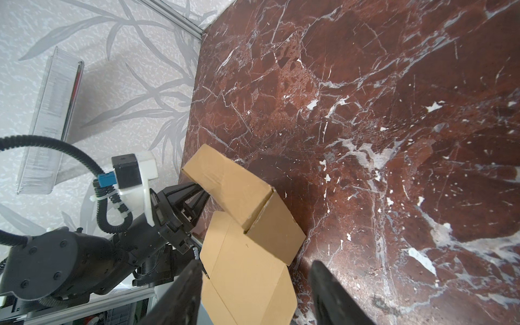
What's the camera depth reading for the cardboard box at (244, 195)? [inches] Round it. 8 inches
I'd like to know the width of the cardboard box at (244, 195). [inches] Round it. 2 inches
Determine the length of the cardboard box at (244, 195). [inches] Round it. 8 inches
